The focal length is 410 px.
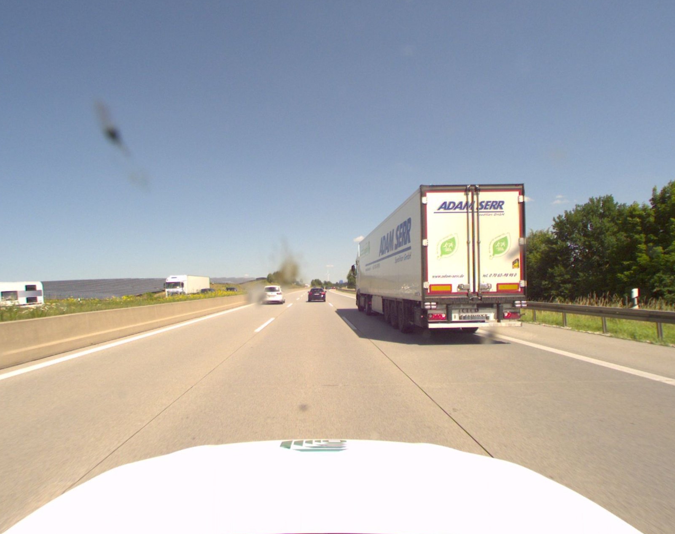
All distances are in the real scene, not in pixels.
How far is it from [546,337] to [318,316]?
35.8 ft

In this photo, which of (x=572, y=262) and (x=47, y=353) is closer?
(x=47, y=353)

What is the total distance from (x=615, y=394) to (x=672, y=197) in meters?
40.5

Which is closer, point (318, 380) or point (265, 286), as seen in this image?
point (318, 380)

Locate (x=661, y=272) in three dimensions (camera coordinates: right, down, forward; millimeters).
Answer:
(26275, 484, 35582)

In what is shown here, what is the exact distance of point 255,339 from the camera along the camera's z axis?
11787mm

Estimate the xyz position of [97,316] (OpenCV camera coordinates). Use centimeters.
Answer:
(-710, 143, 1145)

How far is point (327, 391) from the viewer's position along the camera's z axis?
593 cm

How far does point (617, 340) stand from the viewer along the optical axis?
432 inches

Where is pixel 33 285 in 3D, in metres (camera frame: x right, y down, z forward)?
(-20.95, 1.23, 26.54)

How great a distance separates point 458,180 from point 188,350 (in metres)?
7.57

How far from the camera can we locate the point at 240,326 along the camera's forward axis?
1567 centimetres

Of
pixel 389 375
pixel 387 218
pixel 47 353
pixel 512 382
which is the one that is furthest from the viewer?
pixel 387 218

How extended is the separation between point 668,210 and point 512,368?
3897cm

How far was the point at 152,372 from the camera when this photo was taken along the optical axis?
7100 mm

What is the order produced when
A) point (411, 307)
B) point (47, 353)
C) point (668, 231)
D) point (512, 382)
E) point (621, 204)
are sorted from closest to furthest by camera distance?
1. point (512, 382)
2. point (47, 353)
3. point (411, 307)
4. point (668, 231)
5. point (621, 204)

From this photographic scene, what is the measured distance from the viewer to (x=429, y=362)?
26.3ft

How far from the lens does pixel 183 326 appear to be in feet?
52.9

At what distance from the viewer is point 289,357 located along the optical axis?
8662 millimetres

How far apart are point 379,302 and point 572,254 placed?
119 ft

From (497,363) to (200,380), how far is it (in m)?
5.49

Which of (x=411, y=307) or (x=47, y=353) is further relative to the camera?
(x=411, y=307)

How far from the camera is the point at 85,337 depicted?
10596 mm
